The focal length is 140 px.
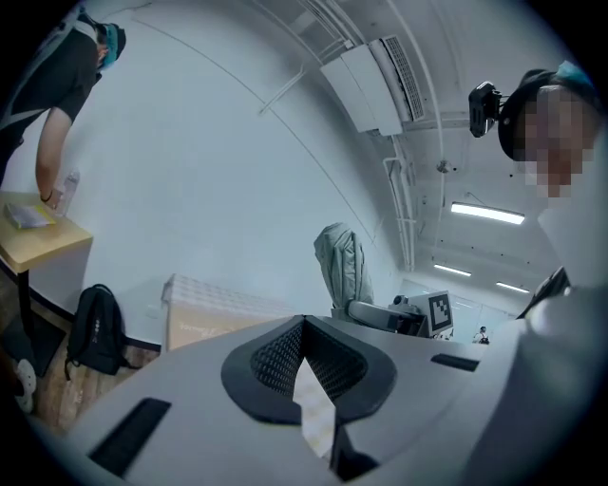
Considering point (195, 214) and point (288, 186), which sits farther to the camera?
point (288, 186)

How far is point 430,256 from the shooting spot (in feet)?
13.172

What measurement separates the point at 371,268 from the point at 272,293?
2.243 m

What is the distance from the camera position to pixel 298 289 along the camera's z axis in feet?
4.877

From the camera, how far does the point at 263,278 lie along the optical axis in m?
1.181

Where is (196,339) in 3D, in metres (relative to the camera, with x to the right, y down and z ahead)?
(-0.362, 0.321, 0.362)

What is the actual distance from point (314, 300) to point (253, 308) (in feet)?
3.357

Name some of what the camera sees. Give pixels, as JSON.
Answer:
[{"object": "umbrella", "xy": [344, 267]}]

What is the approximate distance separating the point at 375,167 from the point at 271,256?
7.506 ft

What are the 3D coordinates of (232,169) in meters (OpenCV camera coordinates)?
(-0.485, -0.509, 0.851)

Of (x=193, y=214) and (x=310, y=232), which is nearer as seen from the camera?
(x=193, y=214)

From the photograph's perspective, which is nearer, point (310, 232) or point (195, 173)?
point (195, 173)

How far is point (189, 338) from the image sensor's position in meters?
0.347

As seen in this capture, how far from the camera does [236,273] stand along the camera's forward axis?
1.015 meters

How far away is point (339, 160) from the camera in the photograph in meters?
1.525

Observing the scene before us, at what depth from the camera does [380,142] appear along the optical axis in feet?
5.970

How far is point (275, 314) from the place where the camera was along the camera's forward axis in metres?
0.917

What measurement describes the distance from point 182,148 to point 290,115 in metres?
0.914
